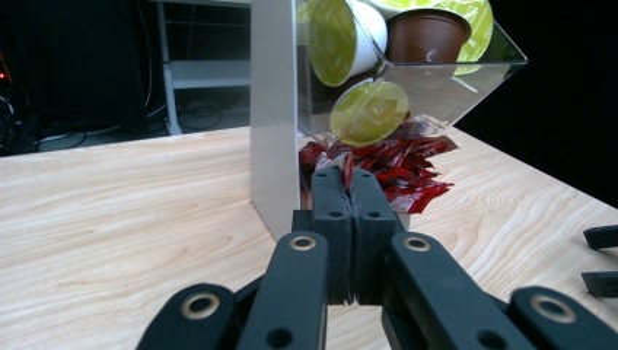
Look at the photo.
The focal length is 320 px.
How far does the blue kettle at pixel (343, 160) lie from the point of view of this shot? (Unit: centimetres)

I can't spot any blue kettle.

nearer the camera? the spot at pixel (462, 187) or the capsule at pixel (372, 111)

the capsule at pixel (372, 111)

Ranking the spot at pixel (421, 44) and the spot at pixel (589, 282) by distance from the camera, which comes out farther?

the spot at pixel (589, 282)

